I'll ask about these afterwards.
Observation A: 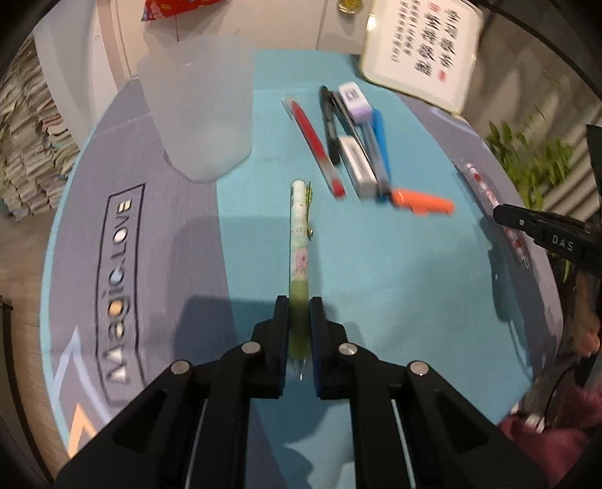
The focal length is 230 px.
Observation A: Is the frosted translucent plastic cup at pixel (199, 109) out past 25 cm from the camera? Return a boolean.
false
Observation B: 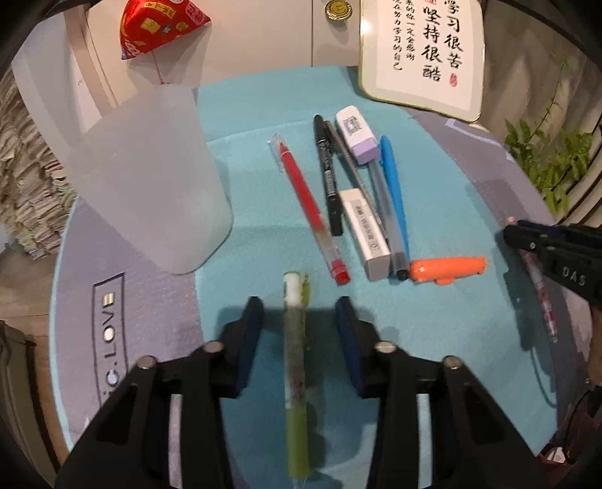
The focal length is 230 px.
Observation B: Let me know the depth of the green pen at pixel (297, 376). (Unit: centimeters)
10 cm
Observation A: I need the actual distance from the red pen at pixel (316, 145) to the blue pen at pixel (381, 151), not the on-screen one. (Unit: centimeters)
6 cm
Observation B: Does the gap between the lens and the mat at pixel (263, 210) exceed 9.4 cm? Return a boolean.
true
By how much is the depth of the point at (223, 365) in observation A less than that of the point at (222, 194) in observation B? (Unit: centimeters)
7 cm
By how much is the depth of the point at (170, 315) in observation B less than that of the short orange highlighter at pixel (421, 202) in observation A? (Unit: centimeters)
5 cm
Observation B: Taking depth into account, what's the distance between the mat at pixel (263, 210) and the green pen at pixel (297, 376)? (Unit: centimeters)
11 cm
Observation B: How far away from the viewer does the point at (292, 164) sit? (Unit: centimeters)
17 cm
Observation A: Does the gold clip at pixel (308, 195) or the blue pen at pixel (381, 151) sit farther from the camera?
the blue pen
